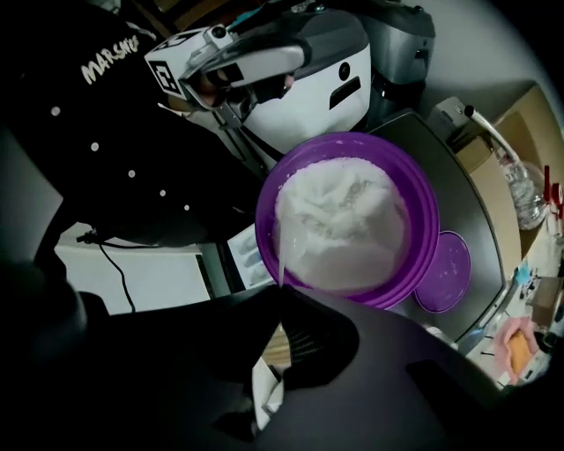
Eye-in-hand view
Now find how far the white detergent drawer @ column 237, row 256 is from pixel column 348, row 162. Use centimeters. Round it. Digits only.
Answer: 38
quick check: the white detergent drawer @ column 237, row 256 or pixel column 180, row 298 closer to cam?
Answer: white detergent drawer @ column 237, row 256
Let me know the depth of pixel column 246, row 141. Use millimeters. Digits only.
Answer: 551
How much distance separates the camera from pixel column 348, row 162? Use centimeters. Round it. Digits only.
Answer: 14
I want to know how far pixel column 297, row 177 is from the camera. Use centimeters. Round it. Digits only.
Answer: 15
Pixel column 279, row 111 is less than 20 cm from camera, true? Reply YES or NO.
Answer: NO
